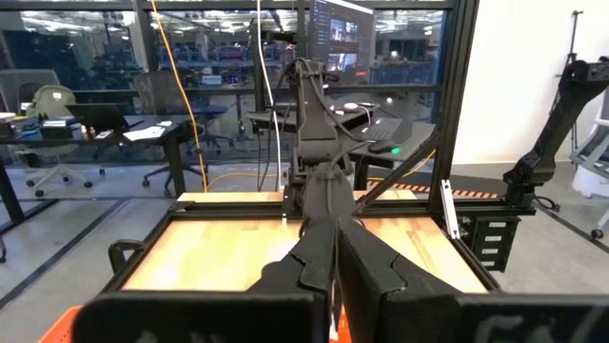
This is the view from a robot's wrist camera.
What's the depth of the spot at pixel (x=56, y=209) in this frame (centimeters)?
266.4
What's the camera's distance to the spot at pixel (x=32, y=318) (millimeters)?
1580
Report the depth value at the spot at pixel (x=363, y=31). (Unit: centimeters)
150.2
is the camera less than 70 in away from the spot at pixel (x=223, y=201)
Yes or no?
yes
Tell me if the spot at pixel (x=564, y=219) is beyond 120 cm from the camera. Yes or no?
yes
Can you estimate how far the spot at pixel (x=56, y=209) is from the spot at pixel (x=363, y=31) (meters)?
2.906
